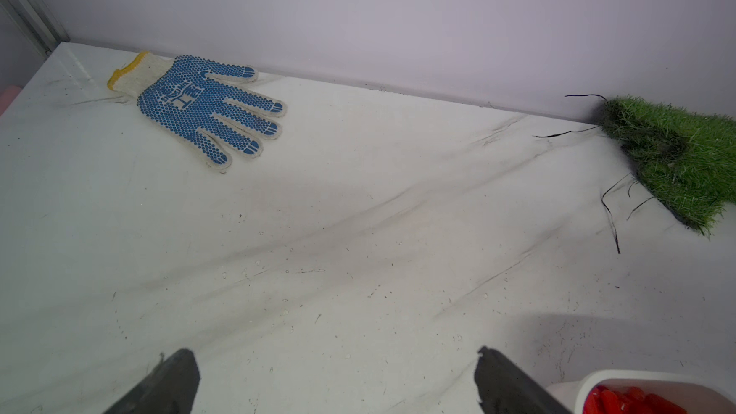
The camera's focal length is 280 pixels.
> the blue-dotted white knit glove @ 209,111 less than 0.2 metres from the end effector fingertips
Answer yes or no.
No
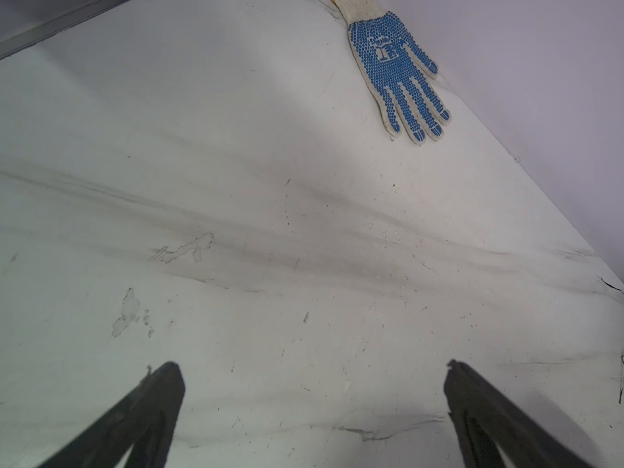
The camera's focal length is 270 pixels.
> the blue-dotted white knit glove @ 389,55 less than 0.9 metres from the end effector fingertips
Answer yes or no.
Yes
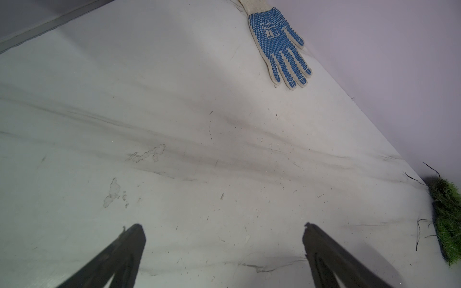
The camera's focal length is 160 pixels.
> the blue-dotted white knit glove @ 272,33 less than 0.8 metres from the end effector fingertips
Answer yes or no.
Yes
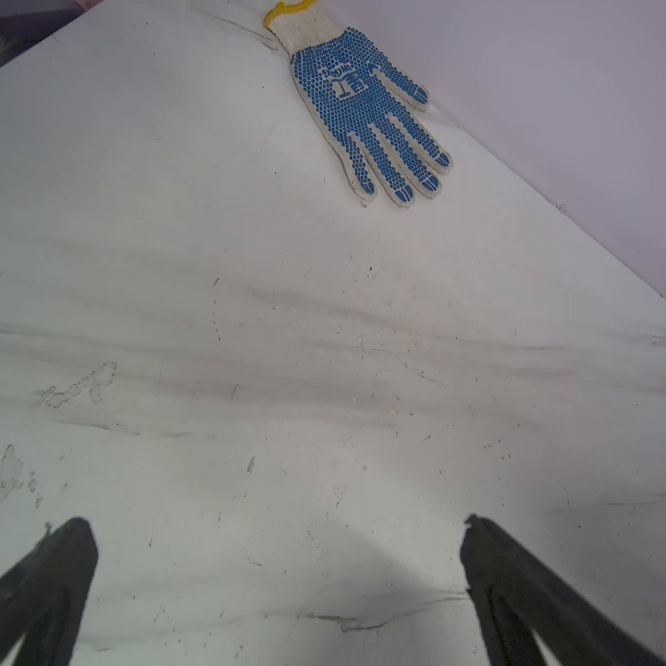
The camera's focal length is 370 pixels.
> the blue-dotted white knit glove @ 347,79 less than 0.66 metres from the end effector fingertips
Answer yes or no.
Yes
